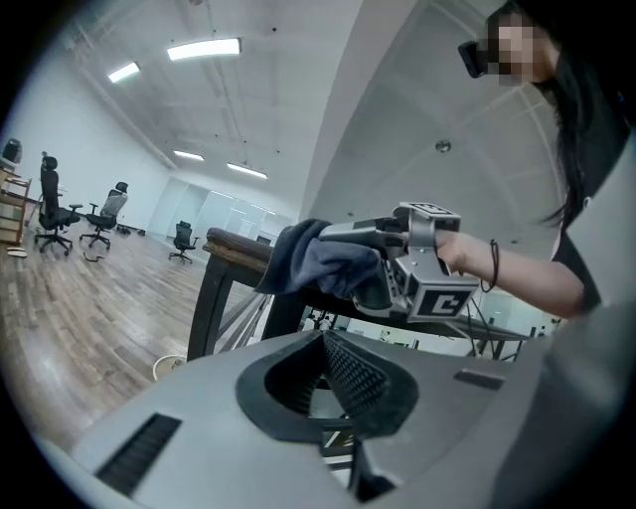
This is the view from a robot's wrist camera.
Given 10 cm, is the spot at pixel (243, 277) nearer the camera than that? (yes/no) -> No
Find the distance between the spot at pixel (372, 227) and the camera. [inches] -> 7.0
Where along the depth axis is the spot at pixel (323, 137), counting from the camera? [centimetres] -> 126.6
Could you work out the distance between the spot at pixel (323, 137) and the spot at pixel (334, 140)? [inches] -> 4.5
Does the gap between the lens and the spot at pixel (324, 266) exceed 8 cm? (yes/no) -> Yes
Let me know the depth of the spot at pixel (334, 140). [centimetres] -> 127.0
